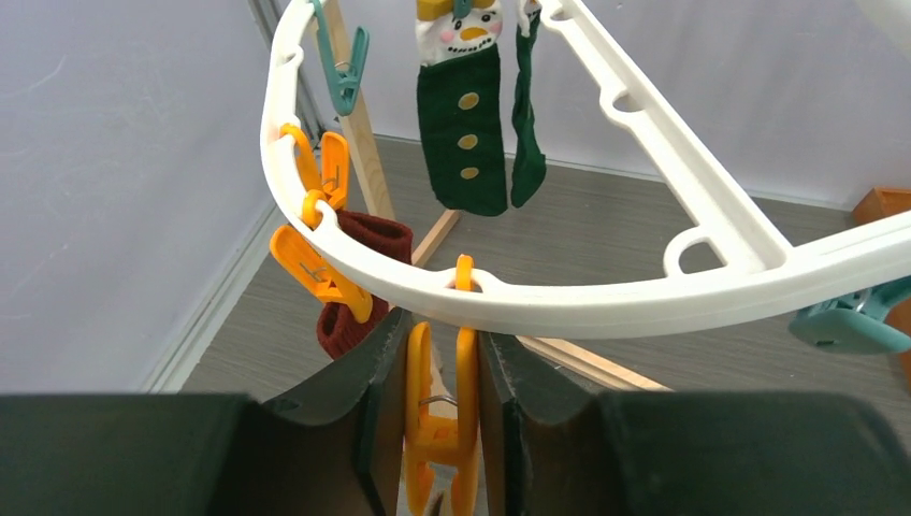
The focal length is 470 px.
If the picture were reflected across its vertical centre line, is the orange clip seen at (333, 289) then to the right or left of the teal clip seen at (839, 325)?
right
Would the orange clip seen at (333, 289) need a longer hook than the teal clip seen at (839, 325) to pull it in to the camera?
yes
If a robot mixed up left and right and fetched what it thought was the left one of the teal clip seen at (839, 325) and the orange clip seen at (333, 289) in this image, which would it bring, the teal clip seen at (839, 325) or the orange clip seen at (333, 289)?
the teal clip
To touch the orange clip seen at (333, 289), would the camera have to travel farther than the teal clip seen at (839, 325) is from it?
yes
